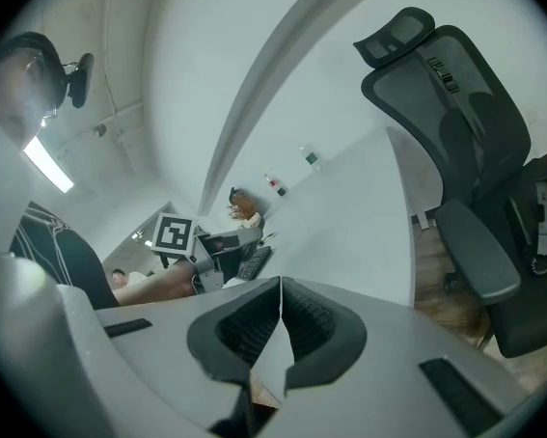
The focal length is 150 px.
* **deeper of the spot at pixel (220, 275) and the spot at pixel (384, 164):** The spot at pixel (384, 164)
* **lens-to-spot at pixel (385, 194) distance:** 23 cm
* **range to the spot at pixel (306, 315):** 8 cm
